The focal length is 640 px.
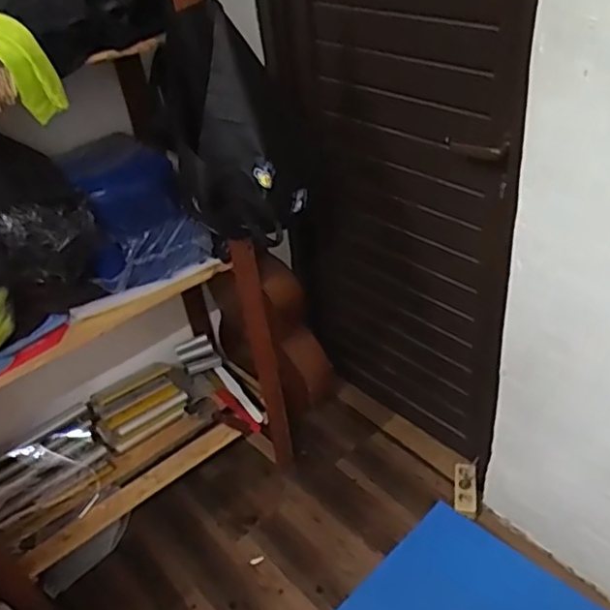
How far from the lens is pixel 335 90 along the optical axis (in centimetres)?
154.4

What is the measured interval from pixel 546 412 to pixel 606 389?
0.176 m

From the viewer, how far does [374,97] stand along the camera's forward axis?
147.0cm

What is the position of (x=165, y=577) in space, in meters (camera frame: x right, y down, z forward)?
(-0.376, 0.732, 1.721)

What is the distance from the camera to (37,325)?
4.307 feet

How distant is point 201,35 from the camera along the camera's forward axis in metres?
1.151

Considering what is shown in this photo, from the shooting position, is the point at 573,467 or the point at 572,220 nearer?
the point at 572,220

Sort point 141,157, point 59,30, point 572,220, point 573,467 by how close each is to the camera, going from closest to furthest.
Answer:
point 59,30, point 572,220, point 141,157, point 573,467

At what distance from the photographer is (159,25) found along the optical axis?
111.6cm

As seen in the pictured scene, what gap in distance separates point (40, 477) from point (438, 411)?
1.124 meters

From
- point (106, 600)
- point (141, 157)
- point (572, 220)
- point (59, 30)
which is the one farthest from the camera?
point (106, 600)

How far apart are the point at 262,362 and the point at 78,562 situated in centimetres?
73.3

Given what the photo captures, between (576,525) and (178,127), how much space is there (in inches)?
52.18

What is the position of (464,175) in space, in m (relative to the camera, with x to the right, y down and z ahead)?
(0.368, -0.299, 1.465)

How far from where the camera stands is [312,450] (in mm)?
2005

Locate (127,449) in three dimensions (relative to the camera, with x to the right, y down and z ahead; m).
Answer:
(-0.478, 0.389, 1.714)

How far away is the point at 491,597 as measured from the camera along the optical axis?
792 mm

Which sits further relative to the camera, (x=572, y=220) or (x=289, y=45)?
(x=289, y=45)

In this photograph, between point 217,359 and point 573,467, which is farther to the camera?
point 217,359

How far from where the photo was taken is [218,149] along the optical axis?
118.7 centimetres

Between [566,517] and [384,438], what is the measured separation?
1.975ft

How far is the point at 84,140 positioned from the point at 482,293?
101.4cm

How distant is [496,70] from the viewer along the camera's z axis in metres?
1.230
